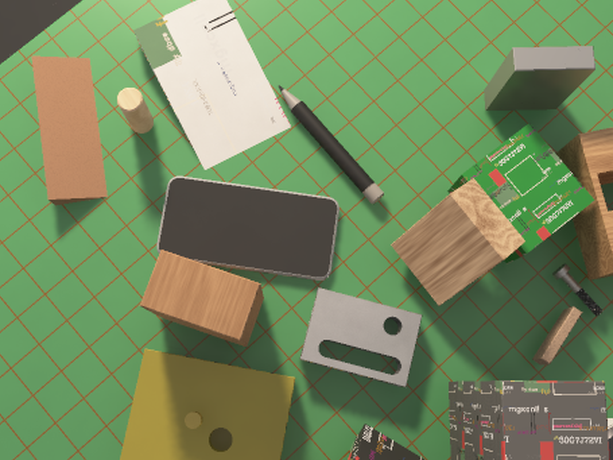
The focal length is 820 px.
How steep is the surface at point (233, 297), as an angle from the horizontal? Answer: 0 degrees
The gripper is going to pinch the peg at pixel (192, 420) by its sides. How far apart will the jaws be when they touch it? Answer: 0.5 inches
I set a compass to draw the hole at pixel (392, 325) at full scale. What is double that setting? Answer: 0.6 inches
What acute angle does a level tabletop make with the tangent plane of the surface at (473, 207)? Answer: 37 degrees
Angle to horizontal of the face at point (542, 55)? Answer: 0 degrees
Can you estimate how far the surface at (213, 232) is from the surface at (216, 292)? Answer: 4.4 inches
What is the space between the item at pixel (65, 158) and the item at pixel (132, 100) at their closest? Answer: 1.1 inches
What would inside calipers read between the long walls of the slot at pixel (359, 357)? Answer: 0.6 inches
